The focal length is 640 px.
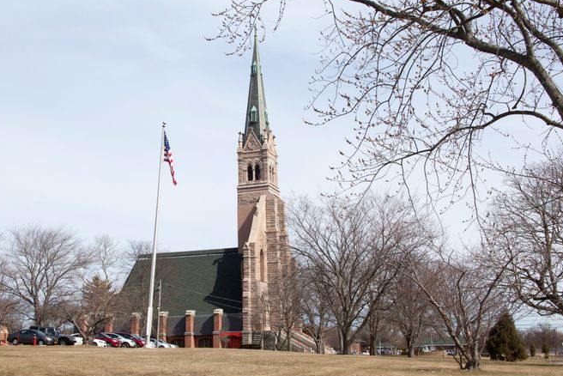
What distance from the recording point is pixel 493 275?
26480 millimetres

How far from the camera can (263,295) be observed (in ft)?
202

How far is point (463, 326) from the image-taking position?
18.2 metres

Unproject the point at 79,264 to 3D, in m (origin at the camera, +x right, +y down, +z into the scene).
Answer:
(-19.76, 7.51, 61.98)

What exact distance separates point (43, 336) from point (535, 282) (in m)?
30.2

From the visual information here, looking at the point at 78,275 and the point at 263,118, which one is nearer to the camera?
the point at 78,275

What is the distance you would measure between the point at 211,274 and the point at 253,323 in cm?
1136

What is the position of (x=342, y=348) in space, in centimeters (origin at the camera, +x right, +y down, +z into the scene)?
(419, 1117, 4441)

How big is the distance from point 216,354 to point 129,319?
4235cm

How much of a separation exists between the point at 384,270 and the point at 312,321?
1177 centimetres

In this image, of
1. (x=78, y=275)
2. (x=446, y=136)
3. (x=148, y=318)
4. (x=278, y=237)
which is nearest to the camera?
(x=446, y=136)

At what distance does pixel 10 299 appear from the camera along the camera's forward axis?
61.9m

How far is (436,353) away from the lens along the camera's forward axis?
76500 mm

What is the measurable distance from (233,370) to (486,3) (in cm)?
1093

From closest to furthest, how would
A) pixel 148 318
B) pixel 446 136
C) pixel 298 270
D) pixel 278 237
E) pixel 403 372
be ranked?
pixel 446 136
pixel 403 372
pixel 148 318
pixel 298 270
pixel 278 237

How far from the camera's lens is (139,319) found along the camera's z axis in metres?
66.3

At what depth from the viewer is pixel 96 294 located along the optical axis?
58.5m

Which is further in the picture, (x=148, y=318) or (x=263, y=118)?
(x=263, y=118)

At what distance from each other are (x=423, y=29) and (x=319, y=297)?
132ft

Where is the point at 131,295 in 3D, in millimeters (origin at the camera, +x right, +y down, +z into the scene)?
(-15410, 11082, 65340)

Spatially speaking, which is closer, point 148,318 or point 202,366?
point 202,366

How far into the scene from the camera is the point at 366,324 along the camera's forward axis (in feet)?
159

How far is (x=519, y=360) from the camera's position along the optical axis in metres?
43.7
